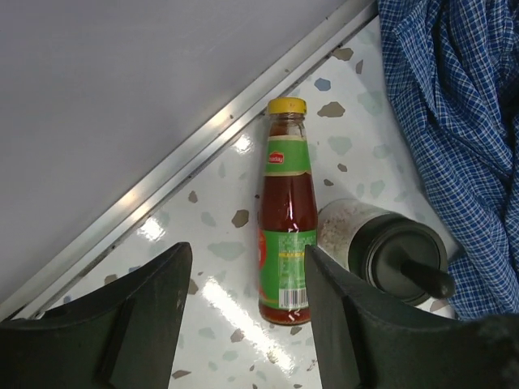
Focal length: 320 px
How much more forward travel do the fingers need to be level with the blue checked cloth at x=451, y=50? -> Roughly 17.5 cm ahead of the tips.
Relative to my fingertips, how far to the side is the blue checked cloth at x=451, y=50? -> Probably 16.1 cm to the right.
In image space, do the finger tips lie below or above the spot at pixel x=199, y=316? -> The finger tips appear above the spot at pixel x=199, y=316 in the image.
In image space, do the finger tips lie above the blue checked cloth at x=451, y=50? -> No.
